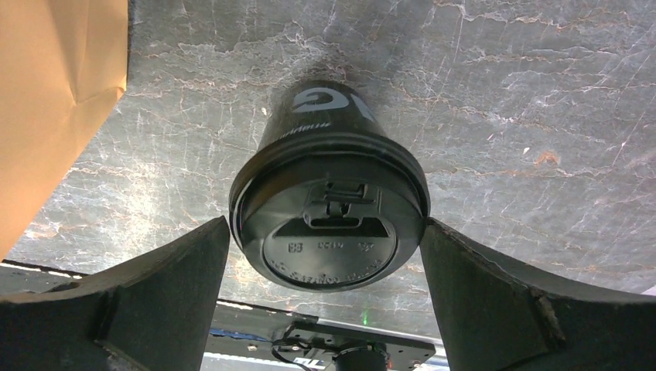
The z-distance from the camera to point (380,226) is 5.3 inches.
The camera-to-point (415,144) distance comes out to 9.4 inches.
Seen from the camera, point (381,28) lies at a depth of 7.4 inches.
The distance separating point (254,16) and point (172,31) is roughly 1.8 inches.
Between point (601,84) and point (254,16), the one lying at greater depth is point (601,84).
